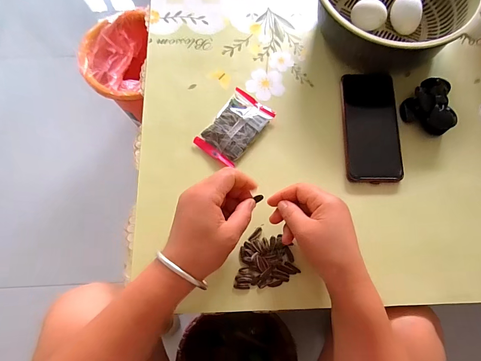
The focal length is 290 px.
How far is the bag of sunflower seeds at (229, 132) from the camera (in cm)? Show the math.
Opposite edges: (257, 100), (210, 157)
Real size ≈ 10.2 cm
Size in the image = √((257 - 210)² + (157 - 100)²) = 74 px
Distance = focal length × real size / size in the image = 290 × 10.2 / 74 = 40.0 cm
